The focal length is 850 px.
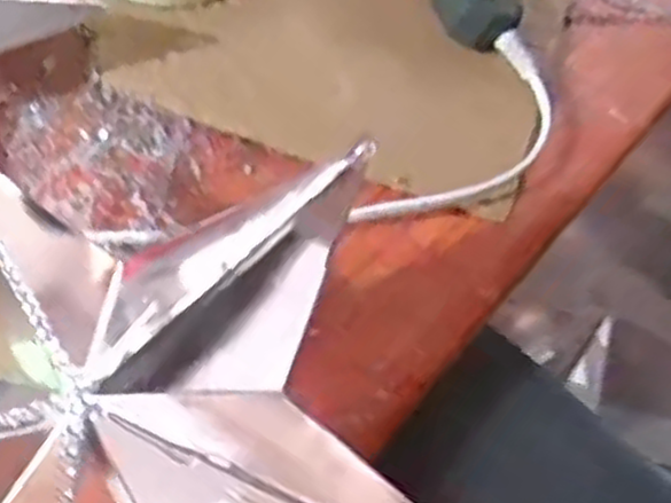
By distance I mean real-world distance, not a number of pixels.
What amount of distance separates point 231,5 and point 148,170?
4.14 inches

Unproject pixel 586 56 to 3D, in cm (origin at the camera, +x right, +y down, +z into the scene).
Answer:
(11.6, -9.5, 46.0)

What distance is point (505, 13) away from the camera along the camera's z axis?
428 mm

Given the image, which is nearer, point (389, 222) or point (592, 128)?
point (389, 222)

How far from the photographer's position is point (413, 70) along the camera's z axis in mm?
437

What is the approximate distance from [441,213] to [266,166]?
8.0 centimetres

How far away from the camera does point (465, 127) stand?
43.0 cm

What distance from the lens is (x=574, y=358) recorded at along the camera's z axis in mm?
785

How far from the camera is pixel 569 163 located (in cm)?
44.0

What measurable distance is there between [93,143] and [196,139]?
4.9 cm

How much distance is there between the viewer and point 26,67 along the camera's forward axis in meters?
0.408

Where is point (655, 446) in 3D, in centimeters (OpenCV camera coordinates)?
(26.0, 16.6, 80.2)

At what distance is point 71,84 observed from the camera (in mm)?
406

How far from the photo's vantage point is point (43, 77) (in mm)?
406

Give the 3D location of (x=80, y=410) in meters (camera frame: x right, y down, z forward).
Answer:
(-0.071, 0.044, 0.226)

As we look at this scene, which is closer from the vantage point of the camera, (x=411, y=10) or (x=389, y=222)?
(x=389, y=222)

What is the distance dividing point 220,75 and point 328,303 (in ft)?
0.430

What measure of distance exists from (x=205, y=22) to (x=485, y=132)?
14.8 centimetres

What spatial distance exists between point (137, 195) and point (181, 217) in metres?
0.025

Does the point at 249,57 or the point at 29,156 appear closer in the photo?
the point at 29,156

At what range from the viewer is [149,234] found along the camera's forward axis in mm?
370
